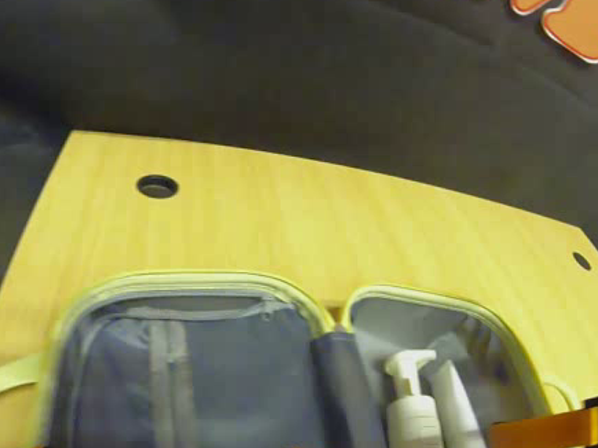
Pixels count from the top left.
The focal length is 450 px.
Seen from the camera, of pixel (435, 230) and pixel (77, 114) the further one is pixel (435, 230).
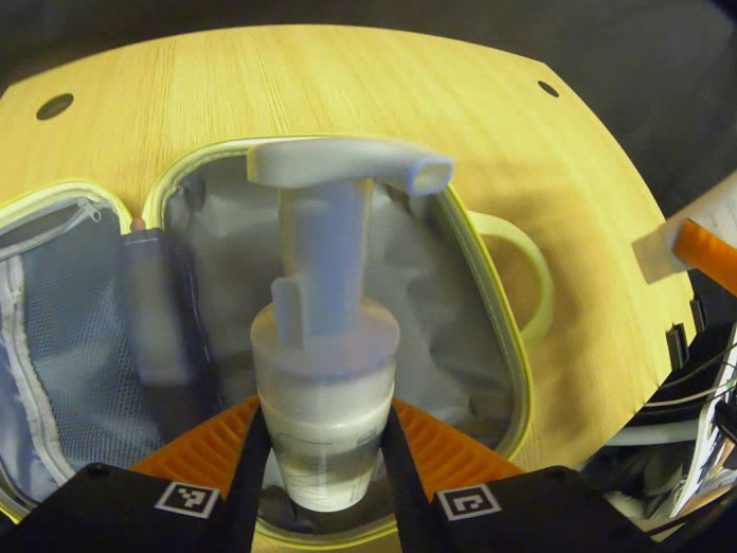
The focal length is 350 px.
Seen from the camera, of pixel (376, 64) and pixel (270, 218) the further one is pixel (376, 64).
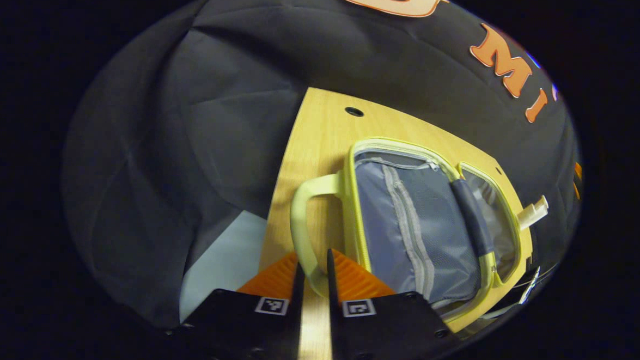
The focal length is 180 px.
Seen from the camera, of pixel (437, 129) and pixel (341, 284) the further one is pixel (437, 129).
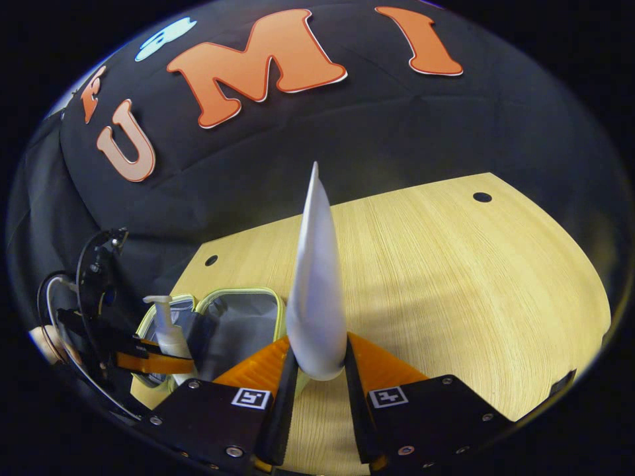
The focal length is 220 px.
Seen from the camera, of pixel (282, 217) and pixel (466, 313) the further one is pixel (282, 217).
